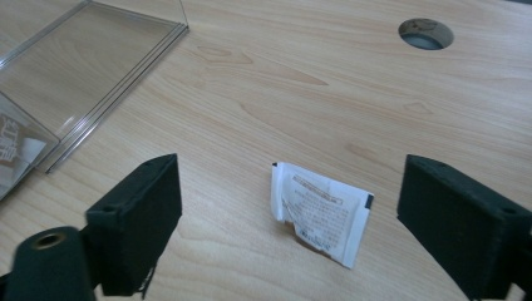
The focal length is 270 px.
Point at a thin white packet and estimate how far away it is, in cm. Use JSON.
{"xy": [324, 222], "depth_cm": 15.1}
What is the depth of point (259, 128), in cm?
21.1
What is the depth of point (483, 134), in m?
0.198
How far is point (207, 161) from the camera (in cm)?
19.9
